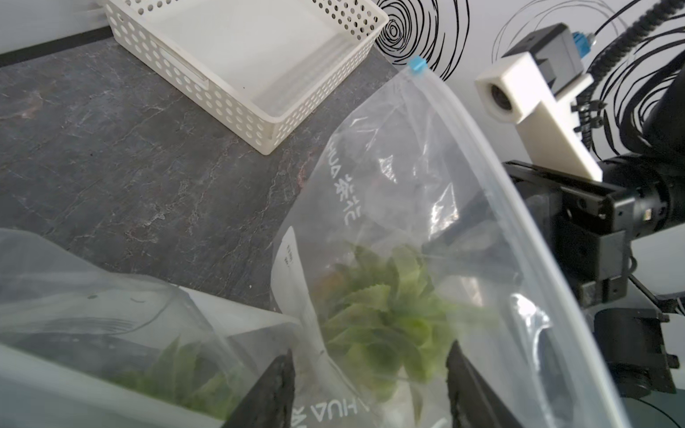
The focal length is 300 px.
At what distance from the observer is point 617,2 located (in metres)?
0.38

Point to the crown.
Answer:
(383, 313)

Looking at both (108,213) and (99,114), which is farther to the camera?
(99,114)

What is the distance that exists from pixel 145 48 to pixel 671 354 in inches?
27.21

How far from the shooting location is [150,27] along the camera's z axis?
331 millimetres

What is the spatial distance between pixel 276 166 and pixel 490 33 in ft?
1.47

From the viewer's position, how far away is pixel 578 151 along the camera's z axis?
0.524 ft

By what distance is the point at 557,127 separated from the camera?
0.16 meters

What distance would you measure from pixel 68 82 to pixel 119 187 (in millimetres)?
140

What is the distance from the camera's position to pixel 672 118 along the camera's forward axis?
161mm

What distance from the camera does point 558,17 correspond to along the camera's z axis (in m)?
0.43

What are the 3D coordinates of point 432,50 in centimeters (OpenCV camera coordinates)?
(18.9, -31.9, 59.0)

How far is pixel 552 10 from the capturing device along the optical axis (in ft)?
1.42

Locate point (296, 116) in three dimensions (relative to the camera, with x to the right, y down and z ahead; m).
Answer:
(-0.060, -0.124, 0.404)

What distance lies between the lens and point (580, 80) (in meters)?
0.15

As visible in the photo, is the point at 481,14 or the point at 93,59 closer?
the point at 93,59

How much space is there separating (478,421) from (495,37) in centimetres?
60.9

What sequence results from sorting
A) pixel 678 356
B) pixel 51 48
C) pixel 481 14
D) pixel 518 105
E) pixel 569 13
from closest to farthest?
pixel 518 105, pixel 678 356, pixel 51 48, pixel 569 13, pixel 481 14
